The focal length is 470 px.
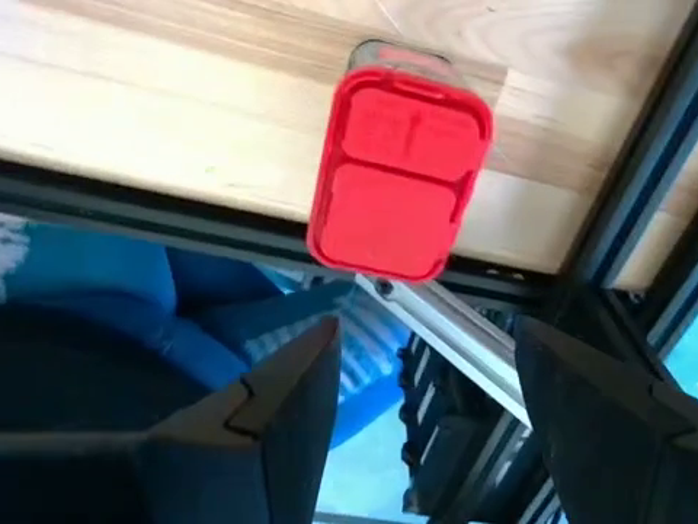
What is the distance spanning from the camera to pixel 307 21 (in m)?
0.195

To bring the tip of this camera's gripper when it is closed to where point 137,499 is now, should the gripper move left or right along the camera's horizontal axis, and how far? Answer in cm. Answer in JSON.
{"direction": "left", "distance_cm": 3.5}

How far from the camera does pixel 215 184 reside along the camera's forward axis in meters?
0.237

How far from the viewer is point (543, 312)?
0.845 ft

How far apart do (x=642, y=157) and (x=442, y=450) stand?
0.791 ft

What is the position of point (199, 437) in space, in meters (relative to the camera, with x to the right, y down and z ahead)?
(-0.018, 0.021, 0.058)

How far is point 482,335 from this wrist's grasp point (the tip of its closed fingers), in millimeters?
108

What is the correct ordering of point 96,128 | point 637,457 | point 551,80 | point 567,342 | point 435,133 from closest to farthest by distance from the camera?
point 637,457
point 567,342
point 435,133
point 551,80
point 96,128

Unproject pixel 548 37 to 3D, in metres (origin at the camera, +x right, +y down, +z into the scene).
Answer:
(0.084, -0.095, 0.191)

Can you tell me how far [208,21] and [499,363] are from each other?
0.186 metres

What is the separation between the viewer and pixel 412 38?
196 mm

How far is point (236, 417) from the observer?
0.063 m

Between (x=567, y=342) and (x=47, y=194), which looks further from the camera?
(x=47, y=194)

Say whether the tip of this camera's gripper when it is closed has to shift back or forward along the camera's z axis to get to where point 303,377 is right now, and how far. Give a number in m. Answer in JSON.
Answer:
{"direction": "back", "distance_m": 0.033}

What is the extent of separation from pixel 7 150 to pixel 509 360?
25.0 centimetres

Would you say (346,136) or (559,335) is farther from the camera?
(346,136)

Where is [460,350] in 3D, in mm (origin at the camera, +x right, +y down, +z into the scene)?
(50, 39, 208)

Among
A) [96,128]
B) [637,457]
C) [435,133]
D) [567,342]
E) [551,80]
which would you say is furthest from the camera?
[96,128]

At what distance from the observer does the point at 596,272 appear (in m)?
0.233

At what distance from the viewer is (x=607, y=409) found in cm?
6.7

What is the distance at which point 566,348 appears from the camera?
0.084 m

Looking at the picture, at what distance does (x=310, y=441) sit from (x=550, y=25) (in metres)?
0.191

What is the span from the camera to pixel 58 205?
247 mm

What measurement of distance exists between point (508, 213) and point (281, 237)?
117mm

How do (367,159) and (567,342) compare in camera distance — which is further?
(367,159)

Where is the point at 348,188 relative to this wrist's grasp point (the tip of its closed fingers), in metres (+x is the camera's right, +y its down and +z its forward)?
(-0.020, -0.041, 0.038)

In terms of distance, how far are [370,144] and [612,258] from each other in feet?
0.510
